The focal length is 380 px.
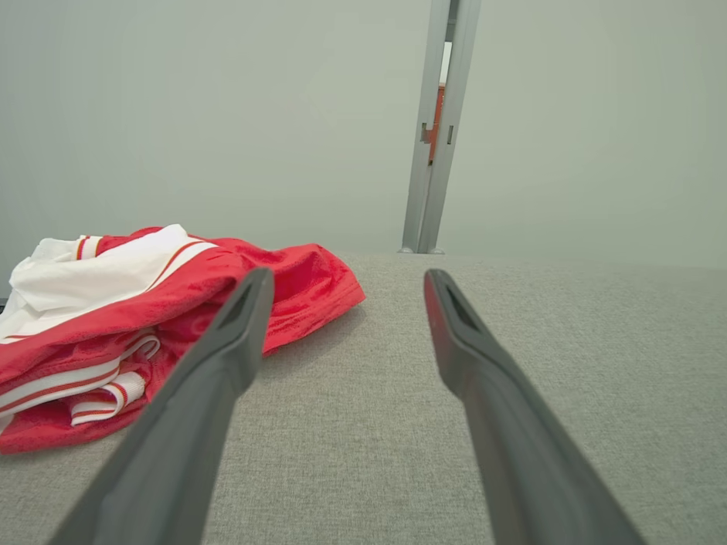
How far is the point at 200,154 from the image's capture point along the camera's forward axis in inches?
28.10

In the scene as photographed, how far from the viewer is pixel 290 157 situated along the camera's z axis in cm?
73.2

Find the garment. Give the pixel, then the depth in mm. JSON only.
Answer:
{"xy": [98, 333], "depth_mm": 218}

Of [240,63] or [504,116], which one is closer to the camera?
[240,63]

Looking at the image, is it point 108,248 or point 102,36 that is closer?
point 108,248

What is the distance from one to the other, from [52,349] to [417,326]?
27.9 cm

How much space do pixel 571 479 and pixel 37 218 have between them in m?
1.017

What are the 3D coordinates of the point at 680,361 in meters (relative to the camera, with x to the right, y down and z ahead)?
(0.279, 0.079, 0.344)

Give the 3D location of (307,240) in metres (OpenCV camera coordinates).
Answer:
(-0.122, -0.071, 0.816)

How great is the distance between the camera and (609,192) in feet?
2.670

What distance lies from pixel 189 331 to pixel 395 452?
0.164 meters

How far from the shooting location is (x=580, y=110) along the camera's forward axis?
729 millimetres

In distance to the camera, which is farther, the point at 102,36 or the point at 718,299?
the point at 102,36

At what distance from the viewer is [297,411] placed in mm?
267

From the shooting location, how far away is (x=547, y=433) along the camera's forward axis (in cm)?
6.5

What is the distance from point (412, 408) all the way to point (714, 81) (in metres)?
0.901

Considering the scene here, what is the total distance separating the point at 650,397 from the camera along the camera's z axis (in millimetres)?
303

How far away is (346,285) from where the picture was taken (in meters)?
0.348
